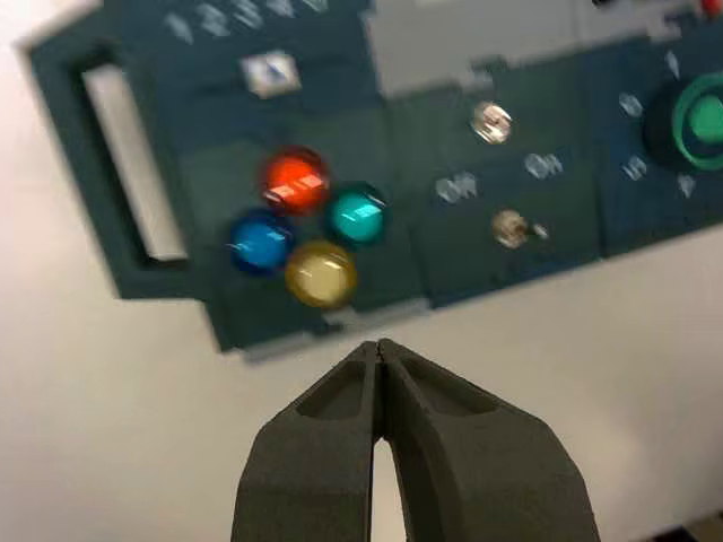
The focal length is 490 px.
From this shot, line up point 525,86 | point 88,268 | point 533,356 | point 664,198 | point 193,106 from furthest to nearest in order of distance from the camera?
1. point 533,356
2. point 88,268
3. point 664,198
4. point 525,86
5. point 193,106

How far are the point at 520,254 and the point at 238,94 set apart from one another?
158 millimetres

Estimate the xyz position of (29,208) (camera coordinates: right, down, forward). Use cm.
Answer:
(-21.3, -4.0, 30.5)

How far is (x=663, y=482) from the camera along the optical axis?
1.396 feet

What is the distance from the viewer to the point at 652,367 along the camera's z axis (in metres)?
0.397

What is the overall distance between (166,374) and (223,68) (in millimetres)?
220

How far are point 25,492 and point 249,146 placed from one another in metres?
0.317

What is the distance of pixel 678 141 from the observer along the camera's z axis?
0.233 metres

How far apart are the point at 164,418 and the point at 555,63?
0.330 meters

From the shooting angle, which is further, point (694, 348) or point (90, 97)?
point (694, 348)

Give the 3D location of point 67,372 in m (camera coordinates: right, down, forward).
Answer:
(-0.204, 0.070, 0.329)

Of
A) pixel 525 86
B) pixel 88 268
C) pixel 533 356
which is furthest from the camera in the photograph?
pixel 533 356

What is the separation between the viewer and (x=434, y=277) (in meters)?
0.250

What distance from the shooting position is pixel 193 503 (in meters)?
0.365

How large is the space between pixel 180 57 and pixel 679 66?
0.785 feet

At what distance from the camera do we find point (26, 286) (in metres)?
0.314

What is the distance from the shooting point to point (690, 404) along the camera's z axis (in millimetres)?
411

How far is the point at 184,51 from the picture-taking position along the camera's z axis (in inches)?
8.12

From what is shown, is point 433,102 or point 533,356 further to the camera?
point 533,356

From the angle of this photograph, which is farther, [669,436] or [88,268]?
[669,436]

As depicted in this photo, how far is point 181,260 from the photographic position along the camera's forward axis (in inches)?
9.32

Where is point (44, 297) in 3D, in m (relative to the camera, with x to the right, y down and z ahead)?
(-0.212, 0.018, 0.318)

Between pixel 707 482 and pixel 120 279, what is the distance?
49.8 cm
